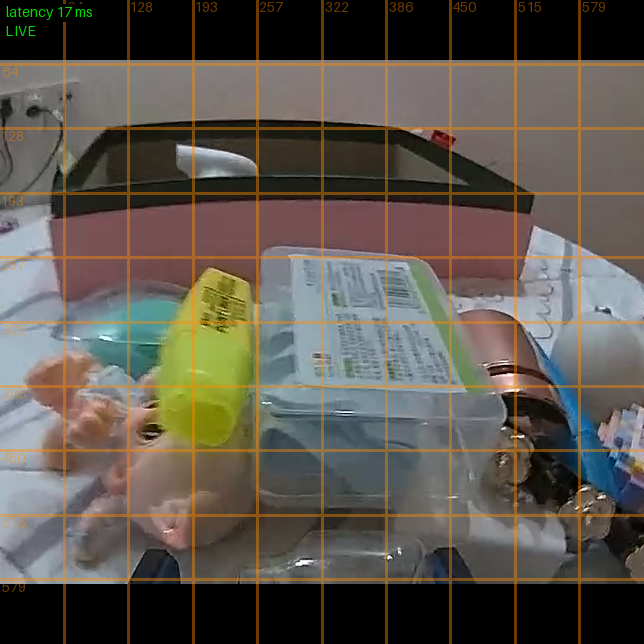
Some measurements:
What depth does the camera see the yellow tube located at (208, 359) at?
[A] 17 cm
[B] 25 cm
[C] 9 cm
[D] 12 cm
D

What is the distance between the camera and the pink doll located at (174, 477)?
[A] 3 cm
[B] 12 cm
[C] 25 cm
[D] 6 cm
B

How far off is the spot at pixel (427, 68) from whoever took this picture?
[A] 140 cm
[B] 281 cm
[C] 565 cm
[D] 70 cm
A

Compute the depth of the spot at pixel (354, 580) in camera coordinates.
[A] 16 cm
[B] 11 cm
B

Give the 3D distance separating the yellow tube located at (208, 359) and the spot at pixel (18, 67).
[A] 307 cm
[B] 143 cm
B

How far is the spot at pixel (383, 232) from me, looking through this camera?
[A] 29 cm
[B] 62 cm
A

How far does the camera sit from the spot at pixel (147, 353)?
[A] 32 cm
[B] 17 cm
B

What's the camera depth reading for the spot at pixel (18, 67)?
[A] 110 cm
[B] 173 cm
A

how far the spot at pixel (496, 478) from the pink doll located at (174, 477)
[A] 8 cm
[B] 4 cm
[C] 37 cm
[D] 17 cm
A

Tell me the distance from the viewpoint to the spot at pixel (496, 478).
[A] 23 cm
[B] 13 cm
B

